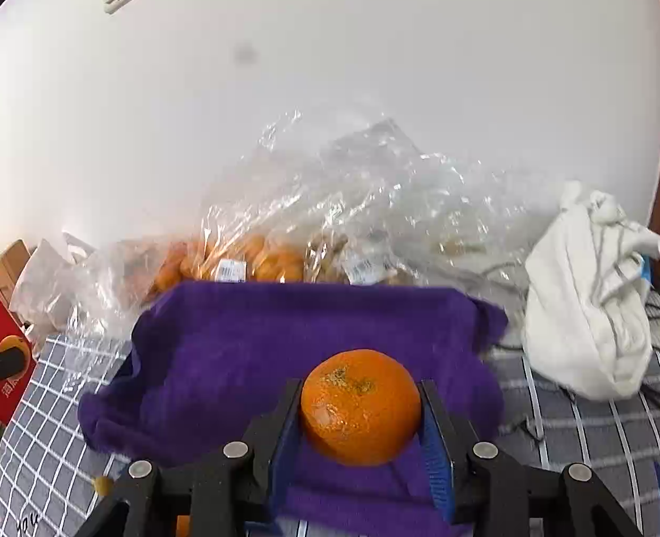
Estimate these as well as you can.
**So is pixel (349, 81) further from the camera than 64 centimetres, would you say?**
No.

